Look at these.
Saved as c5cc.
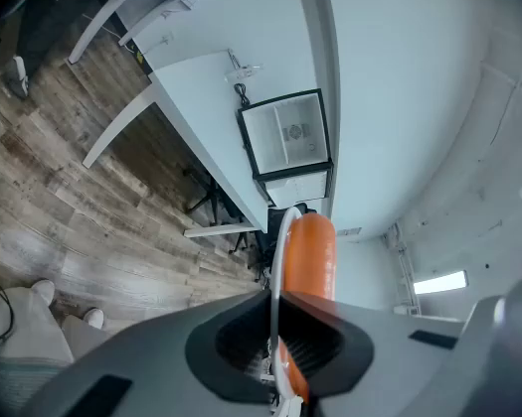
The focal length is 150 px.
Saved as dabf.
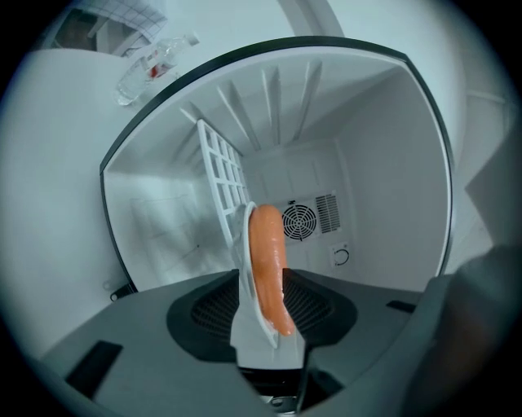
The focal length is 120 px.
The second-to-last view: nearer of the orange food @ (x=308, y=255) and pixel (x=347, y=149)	the orange food @ (x=308, y=255)
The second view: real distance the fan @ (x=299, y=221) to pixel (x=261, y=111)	0.7ft
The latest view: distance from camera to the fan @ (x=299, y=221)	0.9ft
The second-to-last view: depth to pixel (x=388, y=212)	7.7ft
